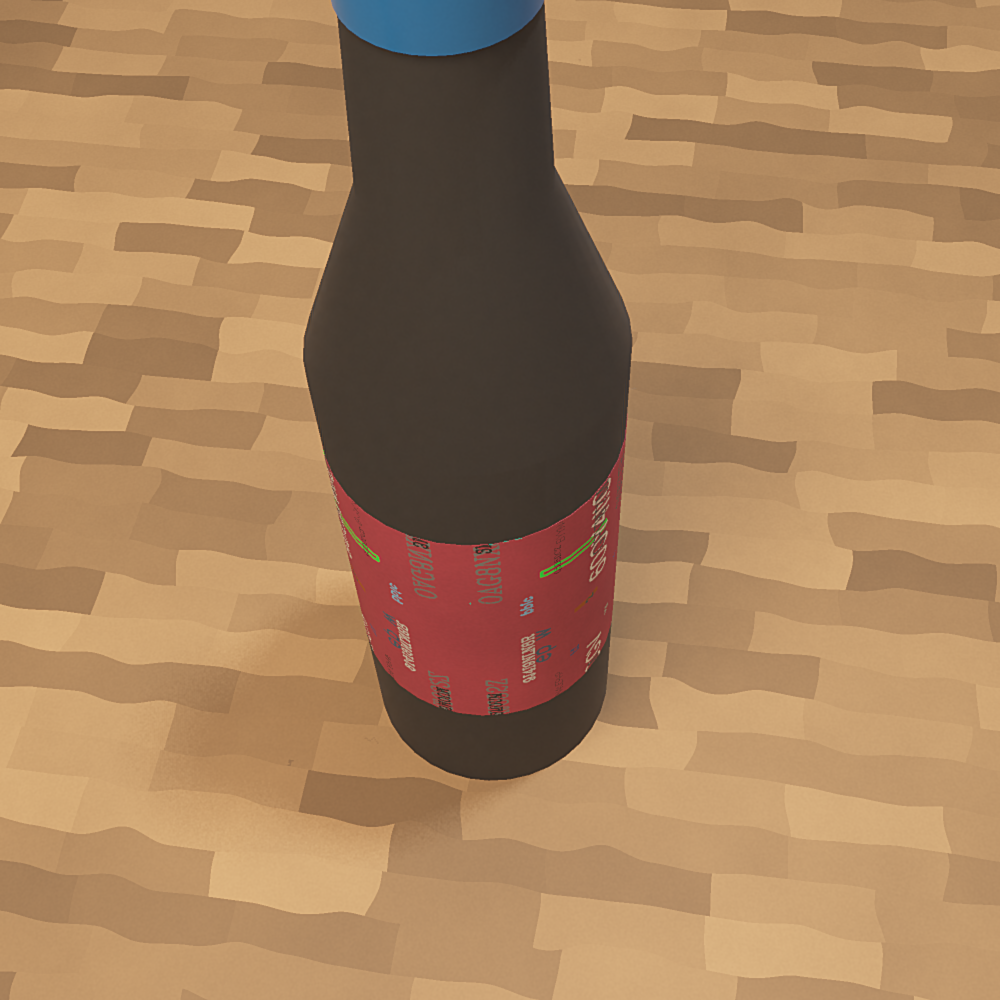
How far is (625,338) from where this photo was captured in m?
0.250

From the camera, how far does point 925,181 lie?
1.522ft

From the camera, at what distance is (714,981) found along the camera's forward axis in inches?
12.85

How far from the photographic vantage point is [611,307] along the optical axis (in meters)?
0.244

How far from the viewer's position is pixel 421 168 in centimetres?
20.1

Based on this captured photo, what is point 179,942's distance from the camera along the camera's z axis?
1.100 ft

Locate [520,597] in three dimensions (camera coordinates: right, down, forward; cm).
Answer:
(0.4, 1.9, 27.7)

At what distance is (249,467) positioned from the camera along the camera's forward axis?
0.410m

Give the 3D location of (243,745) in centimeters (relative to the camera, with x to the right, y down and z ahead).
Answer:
(-6.6, 6.3, 36.2)

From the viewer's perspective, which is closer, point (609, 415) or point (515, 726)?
point (609, 415)

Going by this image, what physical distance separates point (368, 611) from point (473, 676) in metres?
0.027

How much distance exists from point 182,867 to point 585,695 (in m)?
0.108

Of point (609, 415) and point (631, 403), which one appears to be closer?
point (609, 415)

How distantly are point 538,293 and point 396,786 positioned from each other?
17.2cm

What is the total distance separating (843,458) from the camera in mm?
405

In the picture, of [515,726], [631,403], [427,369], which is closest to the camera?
[427,369]

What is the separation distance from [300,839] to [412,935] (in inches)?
1.47

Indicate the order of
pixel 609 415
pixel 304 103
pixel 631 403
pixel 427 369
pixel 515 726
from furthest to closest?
pixel 304 103, pixel 631 403, pixel 515 726, pixel 609 415, pixel 427 369

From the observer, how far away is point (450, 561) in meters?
0.264

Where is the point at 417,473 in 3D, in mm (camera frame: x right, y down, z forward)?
(-14, -5, 241)

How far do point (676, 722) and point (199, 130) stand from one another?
0.886 ft

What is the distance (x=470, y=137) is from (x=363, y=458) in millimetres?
69
